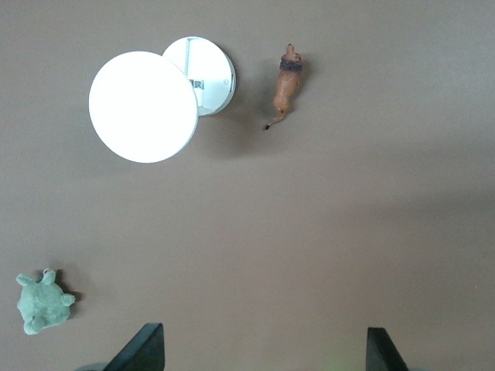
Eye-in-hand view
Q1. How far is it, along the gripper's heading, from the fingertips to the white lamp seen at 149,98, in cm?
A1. 22.2cm more.

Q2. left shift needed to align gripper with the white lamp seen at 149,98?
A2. Yes

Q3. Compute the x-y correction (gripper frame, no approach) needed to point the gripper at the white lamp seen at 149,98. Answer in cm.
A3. It's 14.0cm left and 17.2cm up.

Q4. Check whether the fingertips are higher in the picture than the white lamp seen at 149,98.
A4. No.

